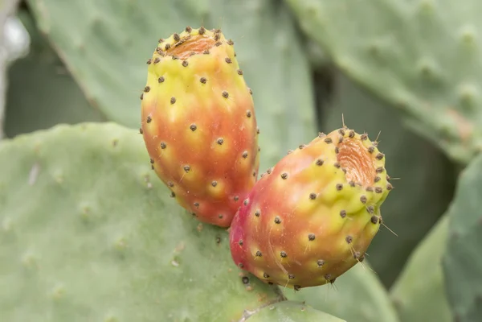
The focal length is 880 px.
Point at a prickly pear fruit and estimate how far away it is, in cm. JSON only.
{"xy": [200, 123], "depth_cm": 30.7}
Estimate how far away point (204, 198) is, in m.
0.33
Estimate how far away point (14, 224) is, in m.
0.41
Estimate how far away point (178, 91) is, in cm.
30.4
